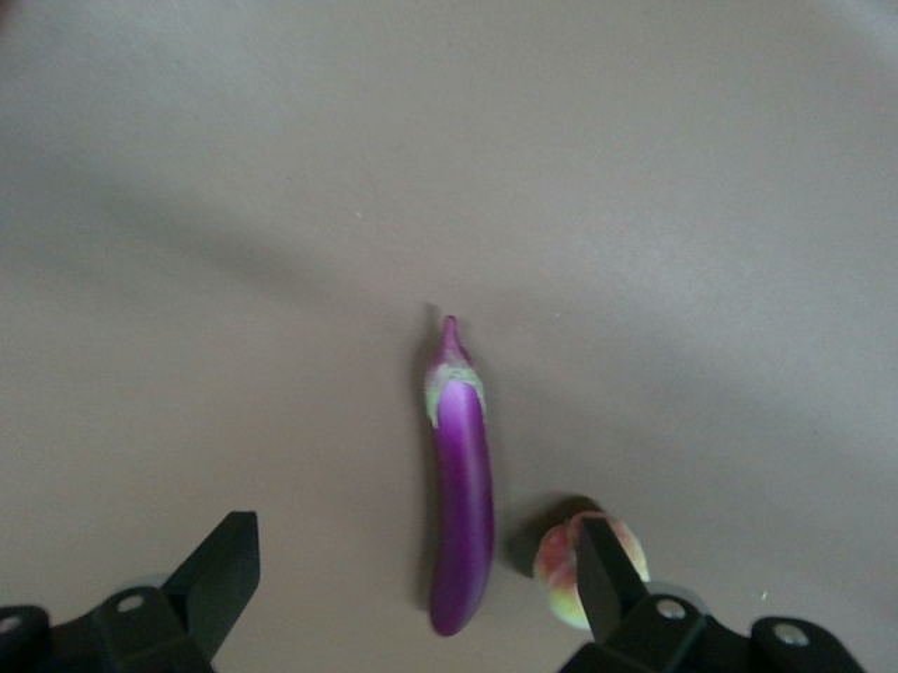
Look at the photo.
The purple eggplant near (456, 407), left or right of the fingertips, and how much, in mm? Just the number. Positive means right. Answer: +12
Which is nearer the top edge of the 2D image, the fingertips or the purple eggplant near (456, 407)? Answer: the purple eggplant near (456, 407)
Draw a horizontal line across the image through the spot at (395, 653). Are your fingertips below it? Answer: no
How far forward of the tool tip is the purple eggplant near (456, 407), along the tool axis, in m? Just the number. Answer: 0.187
